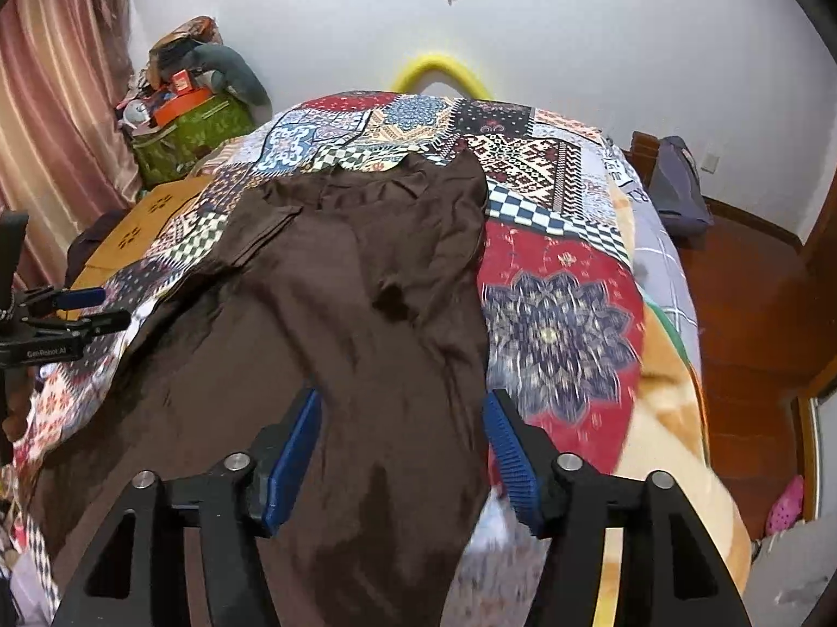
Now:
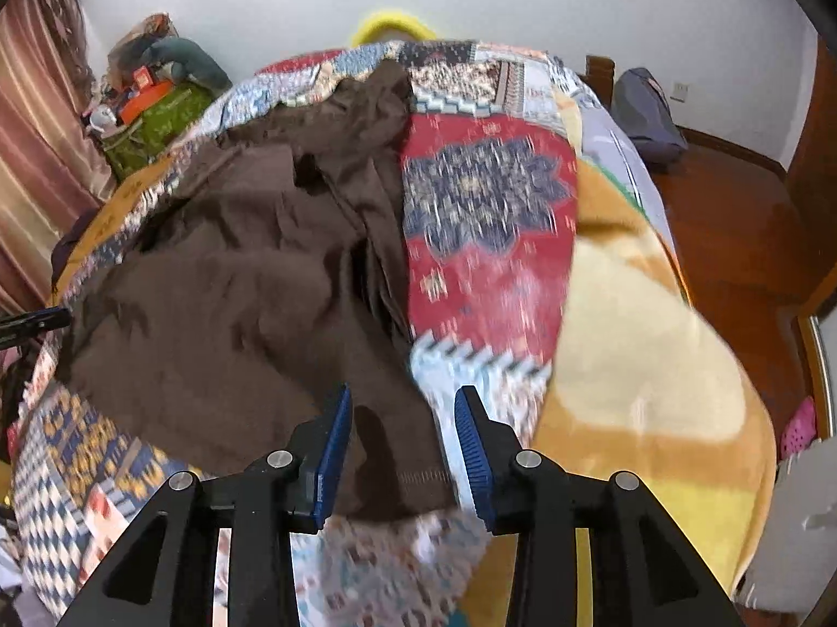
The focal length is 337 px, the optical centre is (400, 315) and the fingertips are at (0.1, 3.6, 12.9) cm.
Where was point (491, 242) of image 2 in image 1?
[565, 410]
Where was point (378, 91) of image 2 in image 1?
[454, 193]
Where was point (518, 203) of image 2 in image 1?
[590, 365]
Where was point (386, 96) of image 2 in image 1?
[463, 201]
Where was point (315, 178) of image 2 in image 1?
[398, 307]
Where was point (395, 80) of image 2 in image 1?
[472, 182]
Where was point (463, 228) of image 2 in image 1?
[542, 393]
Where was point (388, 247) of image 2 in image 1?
[475, 406]
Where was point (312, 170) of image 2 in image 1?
[397, 301]
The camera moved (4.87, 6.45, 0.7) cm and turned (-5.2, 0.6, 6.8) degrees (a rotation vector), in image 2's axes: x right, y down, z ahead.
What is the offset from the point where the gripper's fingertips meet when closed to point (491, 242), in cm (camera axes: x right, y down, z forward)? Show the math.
Match in image 1: (565, 410)
Lens distortion: too large to triangulate
Estimated depth ≈ 16.7 cm
Right of the camera ≈ 4.7 cm
Down from the camera ≈ -3.8 cm
From the fingertips = (right, down, depth) − fingertips = (4.7, -3.8, 16.7) − (0.1, 3.6, 12.9) = (4.6, -7.4, 3.8) cm
Would closing now pinch that exact spot? no
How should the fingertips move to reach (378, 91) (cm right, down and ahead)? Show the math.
Match in image 1: (454, 193)
Lens distortion: too large to triangulate
Estimated depth ≈ 24.5 cm
Right of the camera ≈ -1.9 cm
Down from the camera ≈ -19.4 cm
From the fingertips = (right, down, depth) − fingertips = (-1.9, -19.4, 24.5) − (0.1, 3.6, 12.9) = (-2.0, -23.0, 11.6) cm
Would closing now pinch that exact spot? no
